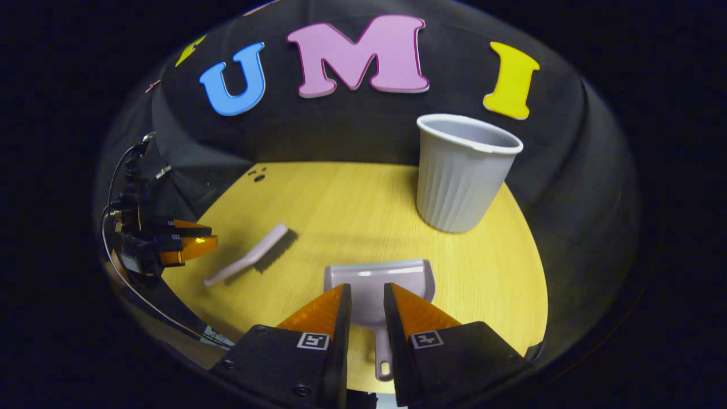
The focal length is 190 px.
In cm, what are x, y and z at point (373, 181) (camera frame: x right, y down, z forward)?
(3.2, -8.1, 56.4)

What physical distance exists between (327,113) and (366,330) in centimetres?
60.0

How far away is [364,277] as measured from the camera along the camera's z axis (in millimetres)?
295

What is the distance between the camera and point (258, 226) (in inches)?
17.60

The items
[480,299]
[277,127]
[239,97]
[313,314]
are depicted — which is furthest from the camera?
[277,127]

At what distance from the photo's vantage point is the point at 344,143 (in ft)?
1.893

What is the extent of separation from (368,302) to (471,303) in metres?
0.184

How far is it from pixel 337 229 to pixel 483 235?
1.127 feet

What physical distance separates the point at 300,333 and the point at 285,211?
46.4cm

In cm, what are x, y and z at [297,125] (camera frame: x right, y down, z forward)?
(-21.5, -29.5, 52.3)

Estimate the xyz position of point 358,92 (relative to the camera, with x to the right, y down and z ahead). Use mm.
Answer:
(-14, -340, 404)

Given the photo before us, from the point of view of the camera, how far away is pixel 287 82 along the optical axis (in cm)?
38.3

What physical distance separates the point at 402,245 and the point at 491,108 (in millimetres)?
474

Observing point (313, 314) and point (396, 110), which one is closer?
point (313, 314)

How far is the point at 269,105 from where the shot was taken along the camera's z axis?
44.6cm

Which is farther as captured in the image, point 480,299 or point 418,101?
point 418,101

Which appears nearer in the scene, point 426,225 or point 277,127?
point 426,225

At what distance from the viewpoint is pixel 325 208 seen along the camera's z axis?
1.566 feet

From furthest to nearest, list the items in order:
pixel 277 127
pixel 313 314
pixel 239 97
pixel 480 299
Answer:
pixel 277 127 → pixel 239 97 → pixel 480 299 → pixel 313 314

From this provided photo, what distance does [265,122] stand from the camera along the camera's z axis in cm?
49.6

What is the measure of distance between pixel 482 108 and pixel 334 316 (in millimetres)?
566

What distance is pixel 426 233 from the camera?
1.256ft

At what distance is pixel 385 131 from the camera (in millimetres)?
510
